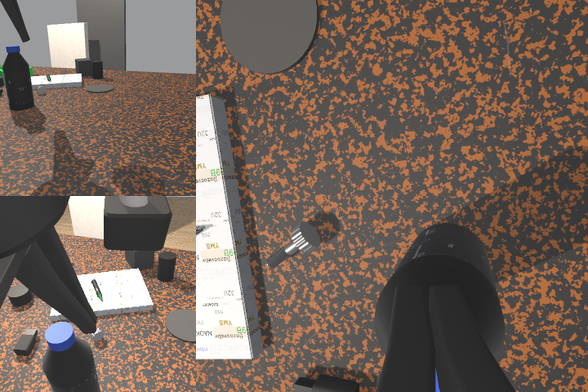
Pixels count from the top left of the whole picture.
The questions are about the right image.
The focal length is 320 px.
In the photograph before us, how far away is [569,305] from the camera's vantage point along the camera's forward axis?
23.5 centimetres

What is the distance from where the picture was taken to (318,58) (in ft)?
0.849

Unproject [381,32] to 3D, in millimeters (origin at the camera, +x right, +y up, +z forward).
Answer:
(-8, 124, 246)

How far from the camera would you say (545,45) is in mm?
223

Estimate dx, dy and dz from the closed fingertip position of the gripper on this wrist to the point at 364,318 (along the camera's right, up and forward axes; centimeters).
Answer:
(-3.3, -7.1, 17.9)

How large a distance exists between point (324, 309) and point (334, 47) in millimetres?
216

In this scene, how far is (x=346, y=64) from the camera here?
25.4cm

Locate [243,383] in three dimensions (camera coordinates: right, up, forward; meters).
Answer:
(-0.138, -0.175, 0.304)

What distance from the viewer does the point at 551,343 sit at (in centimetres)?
24.1

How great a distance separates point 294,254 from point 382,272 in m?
0.079

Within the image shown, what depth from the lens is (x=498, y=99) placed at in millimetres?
233

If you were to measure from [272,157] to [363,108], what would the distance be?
8.9cm

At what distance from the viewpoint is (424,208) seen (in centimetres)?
25.2

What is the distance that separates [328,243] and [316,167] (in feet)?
0.208

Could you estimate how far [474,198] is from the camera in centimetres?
24.3

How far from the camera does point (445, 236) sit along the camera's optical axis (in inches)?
7.94

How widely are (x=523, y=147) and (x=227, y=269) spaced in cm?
25.8

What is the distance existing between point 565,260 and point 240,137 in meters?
0.279

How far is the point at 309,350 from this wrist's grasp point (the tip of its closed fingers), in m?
0.235

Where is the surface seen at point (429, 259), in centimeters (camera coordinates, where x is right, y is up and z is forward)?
(1.8, -3.0, 15.5)
